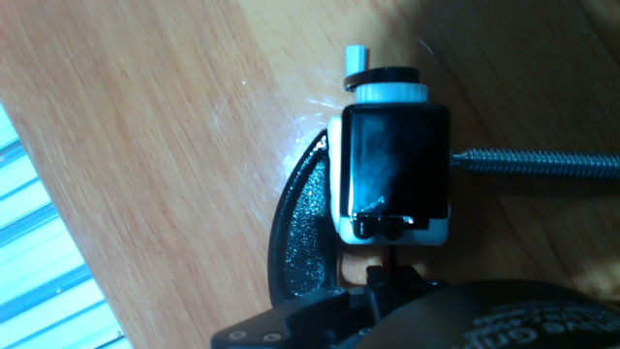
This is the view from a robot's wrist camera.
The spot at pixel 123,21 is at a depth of 10.4 in.
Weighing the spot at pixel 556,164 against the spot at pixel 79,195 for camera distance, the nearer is the spot at pixel 556,164.
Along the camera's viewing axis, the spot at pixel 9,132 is 11.0 in out.
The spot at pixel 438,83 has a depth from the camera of 9.9 in.
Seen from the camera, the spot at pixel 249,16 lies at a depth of 10.1 in.
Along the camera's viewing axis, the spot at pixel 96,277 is 11.2 in out.
